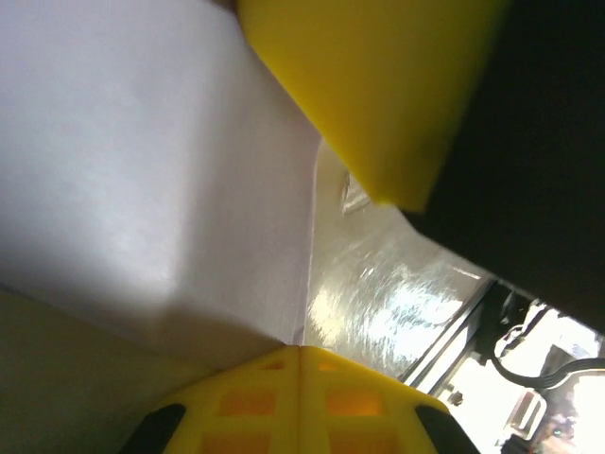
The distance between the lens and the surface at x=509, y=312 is 0.236 meters.
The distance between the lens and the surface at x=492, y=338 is 0.243 meters.
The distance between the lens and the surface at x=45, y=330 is 0.050 meters.
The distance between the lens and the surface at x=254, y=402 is 0.071 meters.
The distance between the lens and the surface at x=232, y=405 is 0.070 meters.
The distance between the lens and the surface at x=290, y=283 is 0.084 meters.
